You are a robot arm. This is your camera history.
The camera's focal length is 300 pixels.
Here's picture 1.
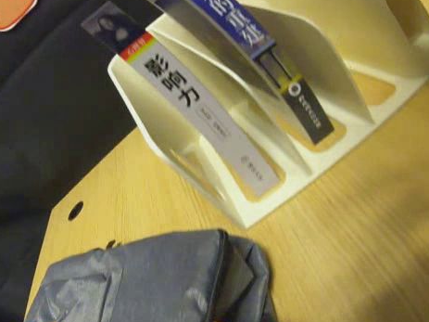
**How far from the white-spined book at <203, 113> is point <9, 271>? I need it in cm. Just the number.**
99.2

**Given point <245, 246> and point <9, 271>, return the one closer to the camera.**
point <245, 246>

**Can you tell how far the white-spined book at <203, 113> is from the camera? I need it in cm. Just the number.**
26.3

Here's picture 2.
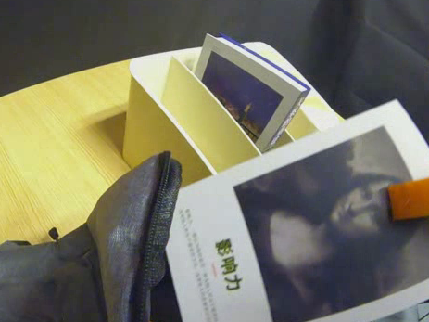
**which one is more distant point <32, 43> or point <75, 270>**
point <32, 43>

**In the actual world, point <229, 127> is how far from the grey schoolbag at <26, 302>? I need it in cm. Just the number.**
35.2

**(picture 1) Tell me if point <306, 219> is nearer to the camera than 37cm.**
yes

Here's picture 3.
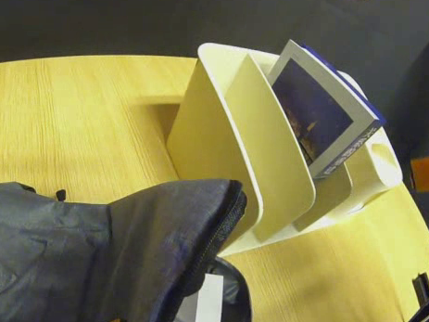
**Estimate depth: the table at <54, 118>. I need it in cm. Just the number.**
40.7

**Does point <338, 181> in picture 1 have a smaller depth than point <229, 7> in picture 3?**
yes

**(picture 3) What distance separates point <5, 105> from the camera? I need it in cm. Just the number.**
38.6

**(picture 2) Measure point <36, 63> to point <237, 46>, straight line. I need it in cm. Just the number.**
38.5

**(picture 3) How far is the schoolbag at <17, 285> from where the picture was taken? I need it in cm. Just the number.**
22.4

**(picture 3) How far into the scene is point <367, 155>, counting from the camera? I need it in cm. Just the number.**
41.4

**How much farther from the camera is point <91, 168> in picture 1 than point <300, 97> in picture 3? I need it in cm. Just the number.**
35.9

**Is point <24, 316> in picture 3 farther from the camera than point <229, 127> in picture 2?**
no

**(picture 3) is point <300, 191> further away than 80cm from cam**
no

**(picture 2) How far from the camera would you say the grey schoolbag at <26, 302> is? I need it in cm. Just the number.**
24.4

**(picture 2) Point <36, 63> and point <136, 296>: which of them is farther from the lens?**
point <36, 63>

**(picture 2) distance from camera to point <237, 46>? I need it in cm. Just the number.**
39.5

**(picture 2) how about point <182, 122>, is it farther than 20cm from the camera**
yes

